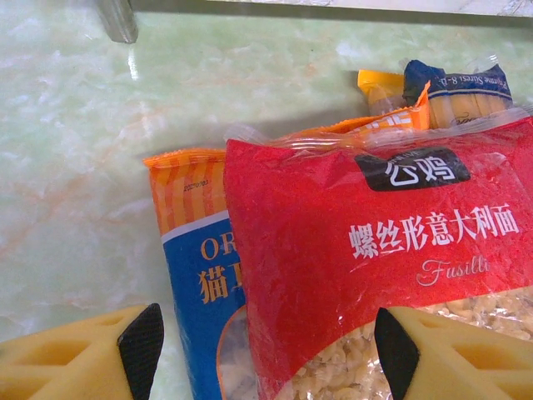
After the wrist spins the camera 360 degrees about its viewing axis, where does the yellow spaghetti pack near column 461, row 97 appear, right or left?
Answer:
Right.
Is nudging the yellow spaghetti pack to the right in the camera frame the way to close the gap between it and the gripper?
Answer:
No.
